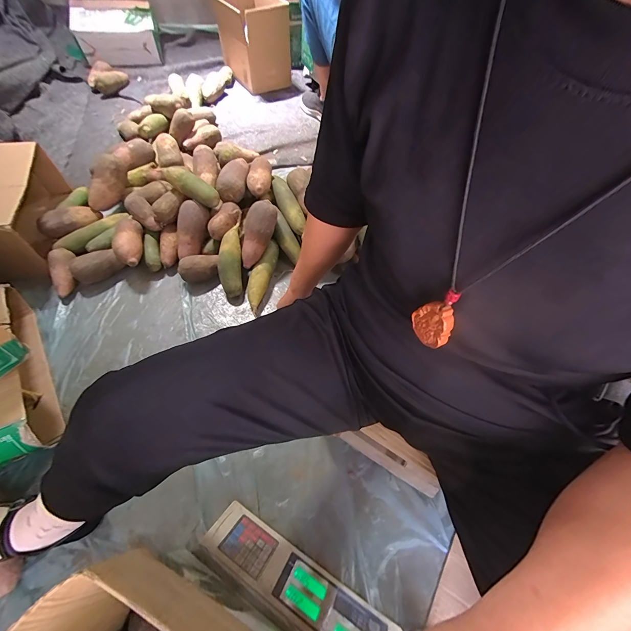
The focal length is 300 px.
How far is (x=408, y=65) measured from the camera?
177 mm

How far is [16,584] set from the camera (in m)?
0.488

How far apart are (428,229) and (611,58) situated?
0.107m

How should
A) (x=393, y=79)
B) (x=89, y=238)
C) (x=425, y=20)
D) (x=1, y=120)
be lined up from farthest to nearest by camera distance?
(x=1, y=120) → (x=89, y=238) → (x=393, y=79) → (x=425, y=20)

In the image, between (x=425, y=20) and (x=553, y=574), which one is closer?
(x=425, y=20)

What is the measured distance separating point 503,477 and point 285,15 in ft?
5.984

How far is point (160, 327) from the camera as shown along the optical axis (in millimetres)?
766

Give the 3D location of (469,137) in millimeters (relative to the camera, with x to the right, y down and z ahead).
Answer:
(84, -97, 166)

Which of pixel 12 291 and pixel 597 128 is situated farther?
pixel 12 291

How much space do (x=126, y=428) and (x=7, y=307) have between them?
2.168 feet

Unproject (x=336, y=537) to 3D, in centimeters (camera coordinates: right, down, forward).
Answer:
(3.7, 40.1, 54.6)

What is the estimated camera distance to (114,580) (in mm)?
234

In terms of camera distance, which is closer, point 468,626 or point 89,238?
point 468,626

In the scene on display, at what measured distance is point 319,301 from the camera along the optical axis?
1.351ft

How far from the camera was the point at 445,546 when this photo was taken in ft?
1.796

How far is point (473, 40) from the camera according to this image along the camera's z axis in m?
0.149

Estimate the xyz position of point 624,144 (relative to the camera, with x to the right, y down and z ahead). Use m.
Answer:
(0.128, -0.071, 0.125)

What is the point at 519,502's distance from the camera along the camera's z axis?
0.297 m

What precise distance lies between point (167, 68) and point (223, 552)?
2058mm

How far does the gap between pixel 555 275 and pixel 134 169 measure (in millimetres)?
1150

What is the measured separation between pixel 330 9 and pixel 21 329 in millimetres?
1296

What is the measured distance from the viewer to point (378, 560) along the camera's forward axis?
531 millimetres

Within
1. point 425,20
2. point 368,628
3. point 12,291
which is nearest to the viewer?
point 425,20
